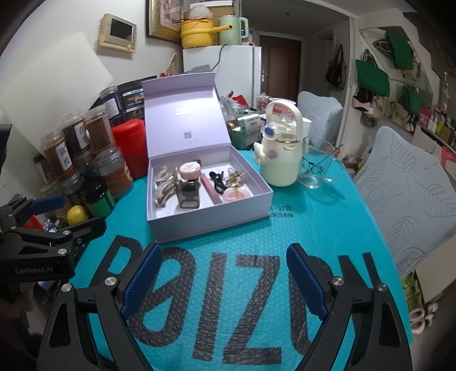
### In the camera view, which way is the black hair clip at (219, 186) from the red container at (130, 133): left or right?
right

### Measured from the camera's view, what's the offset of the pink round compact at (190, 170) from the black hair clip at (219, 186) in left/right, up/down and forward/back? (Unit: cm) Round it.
left 6, up 3, back 1

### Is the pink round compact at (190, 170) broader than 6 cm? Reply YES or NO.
NO

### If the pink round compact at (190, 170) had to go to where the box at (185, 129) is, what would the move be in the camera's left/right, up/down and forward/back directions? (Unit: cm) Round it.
left 3, up 12, forward 7

